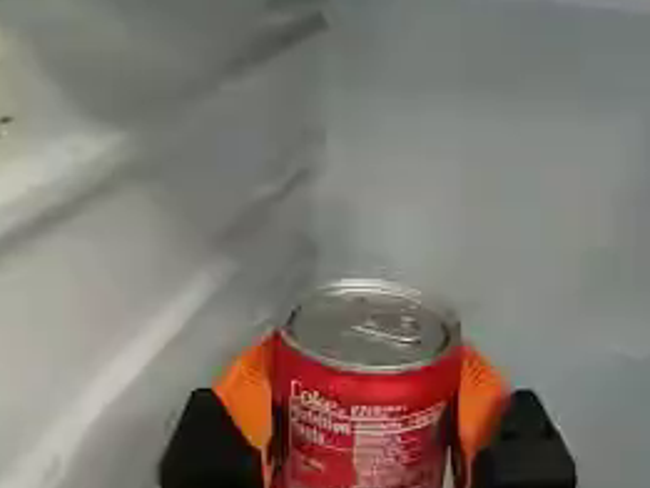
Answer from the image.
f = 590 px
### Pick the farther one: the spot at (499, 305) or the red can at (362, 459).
spot at (499, 305)

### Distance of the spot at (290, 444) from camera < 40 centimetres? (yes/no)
yes

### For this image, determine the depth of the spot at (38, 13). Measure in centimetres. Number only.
15.1

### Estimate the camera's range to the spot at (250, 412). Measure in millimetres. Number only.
157

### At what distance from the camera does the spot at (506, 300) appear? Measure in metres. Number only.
0.417

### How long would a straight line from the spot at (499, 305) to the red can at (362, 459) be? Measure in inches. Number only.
10.9

